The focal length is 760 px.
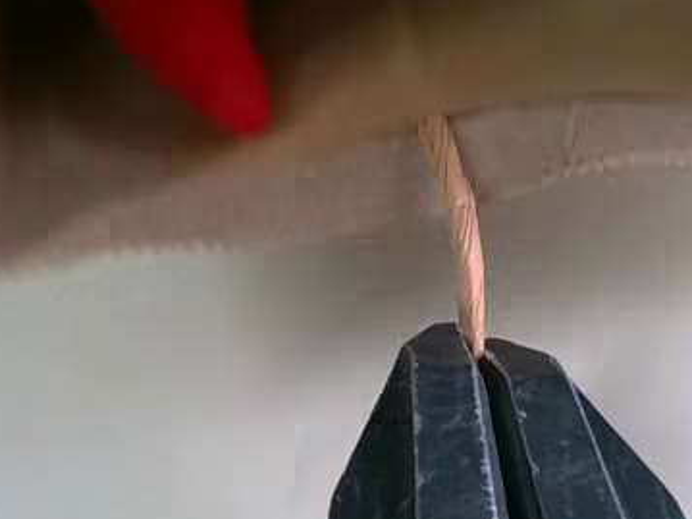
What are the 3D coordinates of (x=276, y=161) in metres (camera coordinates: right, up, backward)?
(-0.009, 0.013, -0.106)

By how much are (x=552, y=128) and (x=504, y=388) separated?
0.044 m

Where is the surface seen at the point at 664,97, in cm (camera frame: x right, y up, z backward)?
(4.3, 2.2, -10.1)

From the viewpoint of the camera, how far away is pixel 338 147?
10.5 centimetres

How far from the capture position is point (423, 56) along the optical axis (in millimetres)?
114

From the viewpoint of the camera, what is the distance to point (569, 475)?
0.064 meters

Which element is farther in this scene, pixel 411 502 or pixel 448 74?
pixel 448 74

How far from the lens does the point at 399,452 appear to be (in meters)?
0.066

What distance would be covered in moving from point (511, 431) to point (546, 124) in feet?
0.161

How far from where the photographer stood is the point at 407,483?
0.063 m

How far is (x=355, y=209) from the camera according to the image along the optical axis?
4.33 inches

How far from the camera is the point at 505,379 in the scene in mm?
75

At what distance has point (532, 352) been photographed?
81 mm

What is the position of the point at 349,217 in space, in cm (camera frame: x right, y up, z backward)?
(0.1, 0.6, -11.1)

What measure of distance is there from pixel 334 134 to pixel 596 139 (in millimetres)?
36

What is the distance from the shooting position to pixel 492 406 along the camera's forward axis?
0.074 meters

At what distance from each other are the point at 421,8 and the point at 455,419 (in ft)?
0.258
